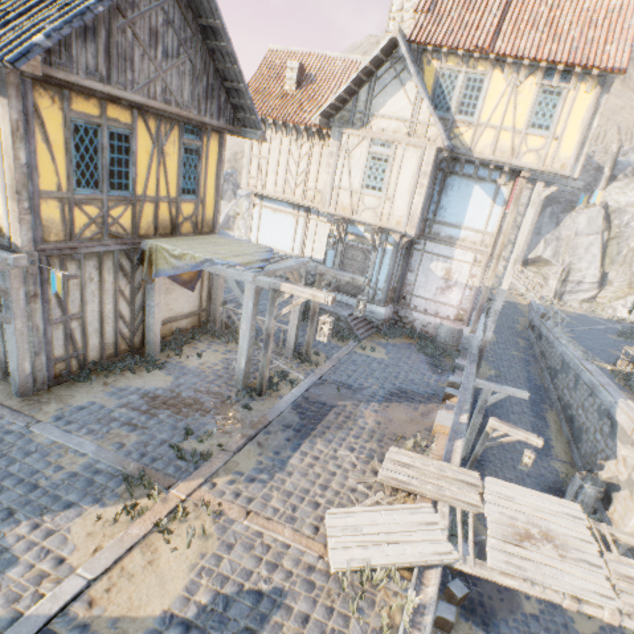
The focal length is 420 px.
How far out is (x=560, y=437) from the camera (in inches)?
667

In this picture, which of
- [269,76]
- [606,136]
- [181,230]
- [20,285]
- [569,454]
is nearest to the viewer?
[20,285]

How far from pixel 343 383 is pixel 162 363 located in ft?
15.9

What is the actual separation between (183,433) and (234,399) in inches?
71.1

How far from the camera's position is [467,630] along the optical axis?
864cm

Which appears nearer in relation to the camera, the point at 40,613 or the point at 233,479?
the point at 40,613

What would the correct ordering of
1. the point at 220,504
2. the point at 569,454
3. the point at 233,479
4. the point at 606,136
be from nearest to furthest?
the point at 220,504 → the point at 233,479 → the point at 569,454 → the point at 606,136

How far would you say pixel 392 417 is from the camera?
10683mm

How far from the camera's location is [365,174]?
16.1 m

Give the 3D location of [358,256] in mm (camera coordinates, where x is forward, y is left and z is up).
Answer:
(17013, -1696, 2348)

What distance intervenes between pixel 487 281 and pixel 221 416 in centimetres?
1126

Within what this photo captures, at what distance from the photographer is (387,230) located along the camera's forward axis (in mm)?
16264

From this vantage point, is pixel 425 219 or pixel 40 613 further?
pixel 425 219

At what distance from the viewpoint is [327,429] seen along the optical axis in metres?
9.70

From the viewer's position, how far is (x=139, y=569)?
573 cm

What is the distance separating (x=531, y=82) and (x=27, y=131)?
1379 centimetres

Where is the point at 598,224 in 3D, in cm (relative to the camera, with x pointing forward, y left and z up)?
(4403, -3052, 994)

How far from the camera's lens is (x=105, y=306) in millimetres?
10439

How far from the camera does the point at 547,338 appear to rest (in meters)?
22.1

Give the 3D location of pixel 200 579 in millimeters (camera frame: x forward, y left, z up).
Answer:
(5693, 1587, -3615)

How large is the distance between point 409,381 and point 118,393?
7.98 metres

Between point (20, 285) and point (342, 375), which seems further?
point (342, 375)

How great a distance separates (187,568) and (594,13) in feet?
61.5
